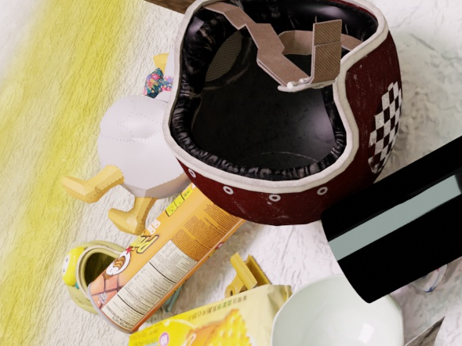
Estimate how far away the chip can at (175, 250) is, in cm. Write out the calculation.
Edge pixels: (217, 205), (104, 318)
True size across the view: about 17.8 cm
Apparent size = sqrt((217 - 104)^2 + (318 - 205)^2) = 160 px
Focal length: about 720 px
Distance = focal length * true size / apparent size = 720 * 17.8 / 160 = 80.1 cm
